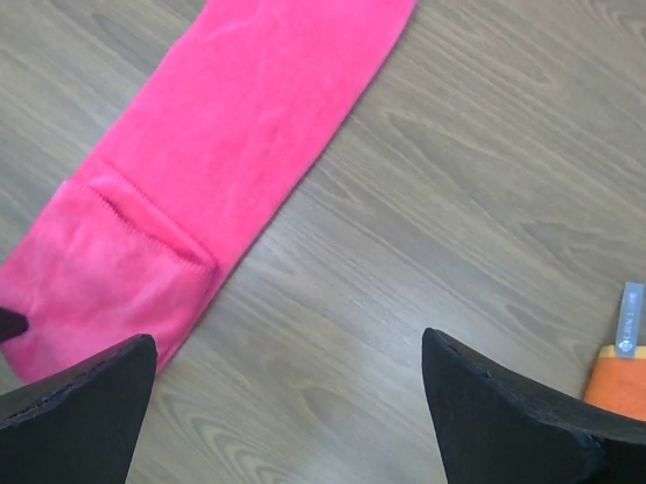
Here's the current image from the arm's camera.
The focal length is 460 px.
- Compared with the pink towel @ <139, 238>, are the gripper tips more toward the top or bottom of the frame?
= bottom
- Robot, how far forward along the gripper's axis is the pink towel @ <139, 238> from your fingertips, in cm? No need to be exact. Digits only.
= 18
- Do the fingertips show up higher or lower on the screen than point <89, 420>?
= higher
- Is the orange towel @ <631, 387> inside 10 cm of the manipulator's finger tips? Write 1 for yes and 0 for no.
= 0
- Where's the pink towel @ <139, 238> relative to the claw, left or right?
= left
